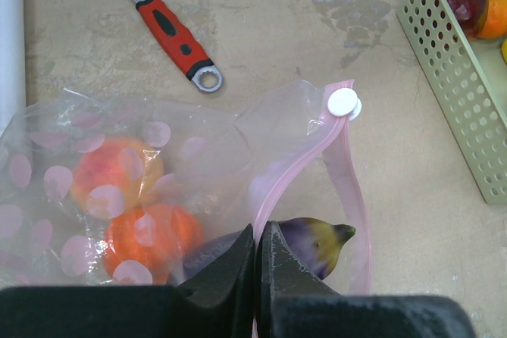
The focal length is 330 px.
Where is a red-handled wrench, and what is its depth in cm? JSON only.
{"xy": [183, 48], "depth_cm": 35.5}
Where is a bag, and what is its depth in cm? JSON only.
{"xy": [134, 177], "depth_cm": 28.1}
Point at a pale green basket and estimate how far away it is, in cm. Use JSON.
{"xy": [477, 89], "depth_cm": 32.8}
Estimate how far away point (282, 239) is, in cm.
11.8
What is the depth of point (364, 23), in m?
0.408
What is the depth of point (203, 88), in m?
0.354
